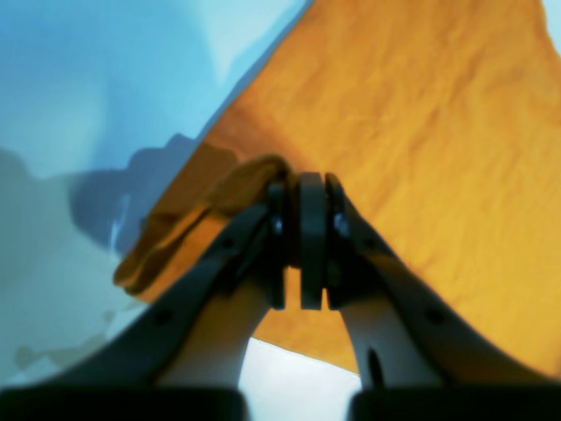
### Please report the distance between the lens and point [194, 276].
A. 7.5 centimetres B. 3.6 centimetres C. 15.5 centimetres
A. 7.5 centimetres

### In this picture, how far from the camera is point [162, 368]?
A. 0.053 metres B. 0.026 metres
A. 0.053 metres

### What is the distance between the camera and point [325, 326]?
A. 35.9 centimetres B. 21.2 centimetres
B. 21.2 centimetres

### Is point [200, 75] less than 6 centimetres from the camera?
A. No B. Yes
A. No

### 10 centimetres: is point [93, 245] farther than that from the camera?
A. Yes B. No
A. Yes

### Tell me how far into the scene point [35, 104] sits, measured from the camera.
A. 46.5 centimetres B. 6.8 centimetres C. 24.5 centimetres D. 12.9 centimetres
D. 12.9 centimetres

